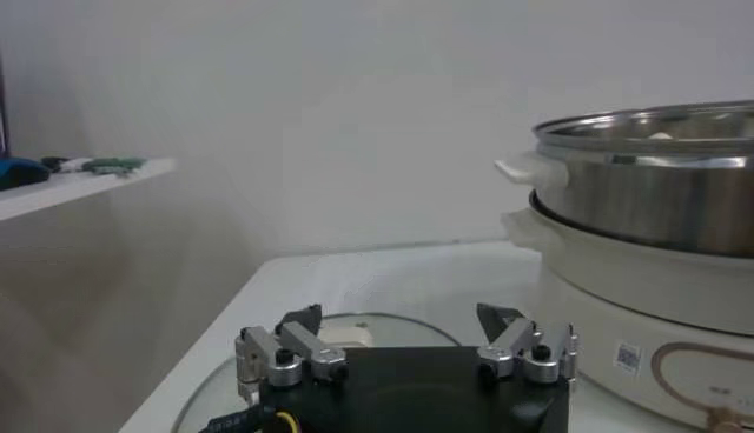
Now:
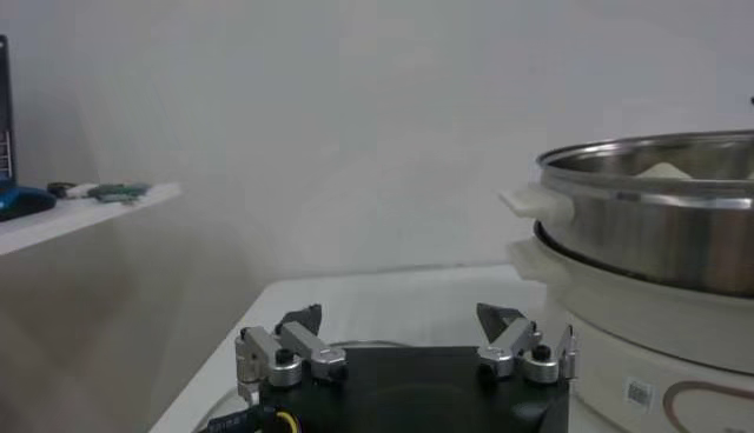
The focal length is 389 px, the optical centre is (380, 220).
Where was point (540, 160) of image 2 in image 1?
[536, 130]
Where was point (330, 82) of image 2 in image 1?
[326, 56]
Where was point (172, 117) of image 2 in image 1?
[166, 91]
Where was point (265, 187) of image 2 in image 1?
[261, 163]
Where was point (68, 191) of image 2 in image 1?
[63, 164]
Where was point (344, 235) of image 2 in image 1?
[341, 212]
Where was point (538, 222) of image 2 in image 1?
[534, 193]
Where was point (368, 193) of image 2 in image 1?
[364, 169]
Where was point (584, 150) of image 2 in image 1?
[581, 122]
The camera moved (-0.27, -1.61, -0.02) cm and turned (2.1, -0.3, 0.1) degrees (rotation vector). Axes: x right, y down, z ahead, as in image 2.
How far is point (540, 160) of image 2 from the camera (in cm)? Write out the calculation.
In image 1: (536, 130)
Lens distortion: small
With the camera's turn undone = (536, 130) rotated by (-2.1, 0.3, -0.1) degrees = (537, 144)
Shift in y = 144 − 160 = -16 px
Pixels from centre = 144 − 220 = -76 px
Depth = (focal length × move down − pixels from centre × move ahead) / shift = (389 × (-1.61) − (-76) × (-0.02)) / (-16) = (-626.29 − 1.52) / (-16) = -627.81 / (-16) = 39.2 cm
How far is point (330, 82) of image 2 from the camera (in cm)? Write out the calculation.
In image 1: (326, 56)
Lens distortion: small
With the camera's turn undone = (326, 56) rotated by (-2.1, 0.3, -0.1) degrees = (329, 73)
Shift in y = 73 − 82 = -9 px, too small to triangulate
Depth by eye ≈ 62.8 cm
